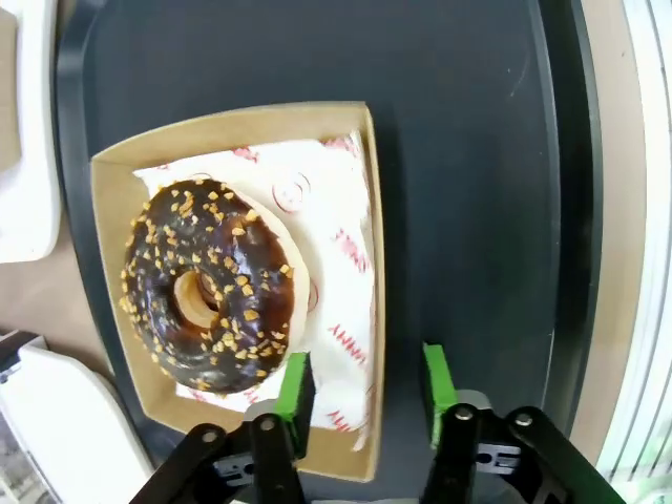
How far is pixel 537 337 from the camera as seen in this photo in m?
0.153

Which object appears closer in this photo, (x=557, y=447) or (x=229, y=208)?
(x=557, y=447)

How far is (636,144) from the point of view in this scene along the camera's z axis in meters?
0.117

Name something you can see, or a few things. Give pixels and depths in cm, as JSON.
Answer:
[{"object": "tray", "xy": [474, 158], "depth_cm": 13.9}, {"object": "cardboard square", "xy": [210, 138], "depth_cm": 14.3}]

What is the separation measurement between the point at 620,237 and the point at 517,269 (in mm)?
50

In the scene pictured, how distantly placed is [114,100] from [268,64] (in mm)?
98

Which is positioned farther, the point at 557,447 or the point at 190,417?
the point at 190,417

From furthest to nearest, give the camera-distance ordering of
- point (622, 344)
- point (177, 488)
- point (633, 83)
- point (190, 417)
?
point (190, 417)
point (622, 344)
point (633, 83)
point (177, 488)

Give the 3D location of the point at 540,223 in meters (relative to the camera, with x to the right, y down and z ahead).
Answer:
(0.080, -0.020, 0.139)

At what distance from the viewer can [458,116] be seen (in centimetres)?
13.6

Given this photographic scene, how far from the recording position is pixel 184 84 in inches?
6.24

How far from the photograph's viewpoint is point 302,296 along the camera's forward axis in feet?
0.483

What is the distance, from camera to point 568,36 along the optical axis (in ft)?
0.356

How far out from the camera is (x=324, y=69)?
0.466ft

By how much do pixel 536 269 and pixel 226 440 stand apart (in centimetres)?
13.3

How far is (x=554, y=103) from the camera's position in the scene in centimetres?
12.3

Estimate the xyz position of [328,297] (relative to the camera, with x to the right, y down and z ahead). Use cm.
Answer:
(-0.6, 1.1, 15.6)

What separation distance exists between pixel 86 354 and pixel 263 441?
22.9 cm
